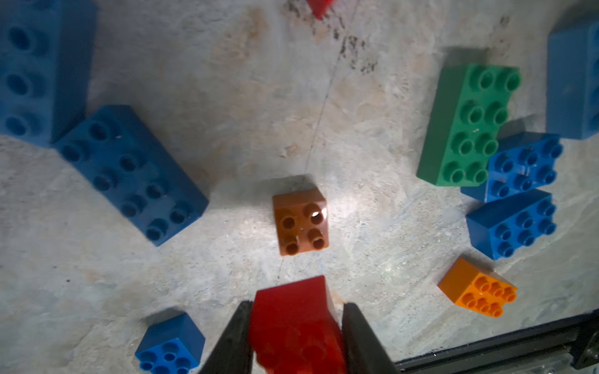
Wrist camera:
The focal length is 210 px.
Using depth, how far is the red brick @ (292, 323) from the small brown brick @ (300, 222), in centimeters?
I get 5.3 centimeters.

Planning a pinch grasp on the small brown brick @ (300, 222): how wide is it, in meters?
Around 0.030 meters across.

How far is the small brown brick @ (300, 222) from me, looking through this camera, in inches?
Around 4.9 inches.

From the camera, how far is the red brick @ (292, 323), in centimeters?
The depth is 8.2 centimeters.

